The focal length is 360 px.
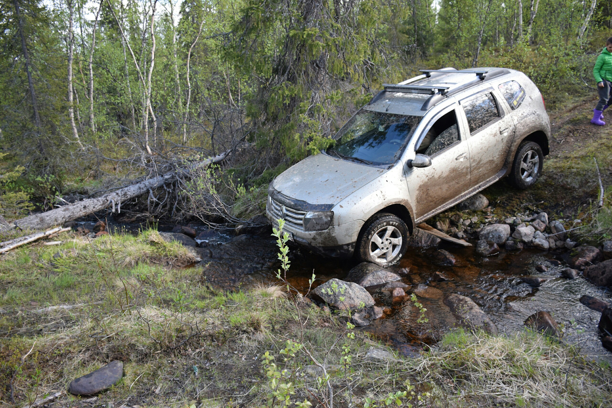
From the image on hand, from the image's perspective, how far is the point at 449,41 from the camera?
17.5 meters

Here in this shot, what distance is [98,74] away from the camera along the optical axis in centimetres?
1797

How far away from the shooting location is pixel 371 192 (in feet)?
15.6

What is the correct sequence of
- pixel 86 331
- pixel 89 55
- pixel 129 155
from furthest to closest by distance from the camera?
1. pixel 89 55
2. pixel 129 155
3. pixel 86 331

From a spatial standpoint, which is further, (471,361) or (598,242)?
(598,242)

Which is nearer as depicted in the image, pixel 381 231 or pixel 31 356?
pixel 31 356

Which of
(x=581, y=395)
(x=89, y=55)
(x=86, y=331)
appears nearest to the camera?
(x=581, y=395)

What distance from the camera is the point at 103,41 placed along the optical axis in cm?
1945

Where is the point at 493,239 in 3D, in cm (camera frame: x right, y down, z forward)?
(298, 57, 577)

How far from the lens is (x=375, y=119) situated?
5867 mm

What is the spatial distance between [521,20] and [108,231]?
1682cm

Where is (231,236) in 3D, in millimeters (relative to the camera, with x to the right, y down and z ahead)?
(-1478, 636, 7195)

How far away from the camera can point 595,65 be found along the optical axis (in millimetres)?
7652

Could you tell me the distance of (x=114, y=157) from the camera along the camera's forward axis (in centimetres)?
1252

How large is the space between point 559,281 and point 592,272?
0.40 metres

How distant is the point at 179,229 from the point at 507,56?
11.3 m

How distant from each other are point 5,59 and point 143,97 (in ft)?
14.4

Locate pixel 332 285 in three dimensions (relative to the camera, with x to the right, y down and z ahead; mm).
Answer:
(288, 895, 3992)

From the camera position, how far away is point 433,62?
16.7 meters

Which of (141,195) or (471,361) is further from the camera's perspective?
(141,195)

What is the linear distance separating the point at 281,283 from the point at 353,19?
565 centimetres

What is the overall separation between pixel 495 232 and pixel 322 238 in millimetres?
2985

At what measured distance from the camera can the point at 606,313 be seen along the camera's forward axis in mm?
3770
